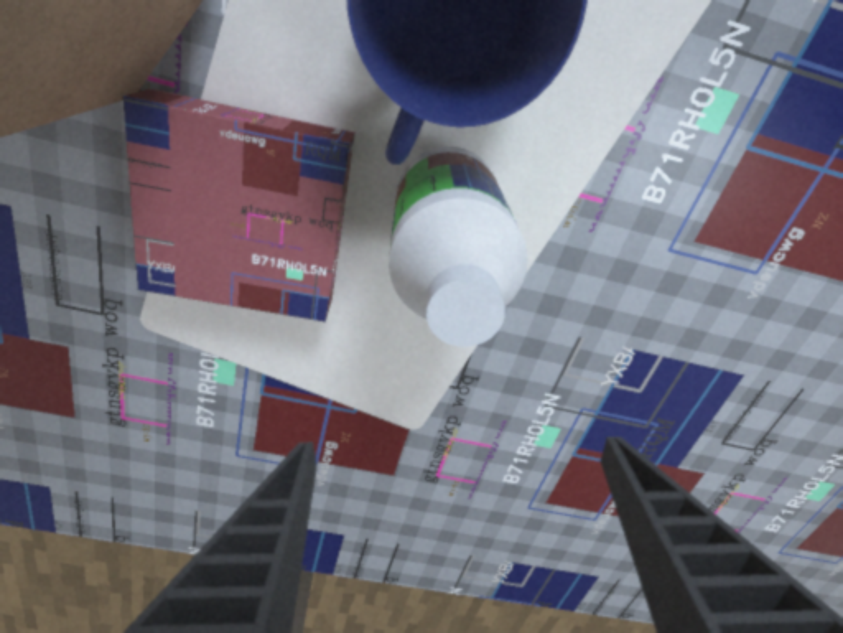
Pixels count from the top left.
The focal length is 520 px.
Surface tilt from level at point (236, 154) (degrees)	0
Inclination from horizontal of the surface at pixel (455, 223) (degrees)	57
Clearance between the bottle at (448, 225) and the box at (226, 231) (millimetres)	30
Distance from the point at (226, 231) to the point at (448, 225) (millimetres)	149
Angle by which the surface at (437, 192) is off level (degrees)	90
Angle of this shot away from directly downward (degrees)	30
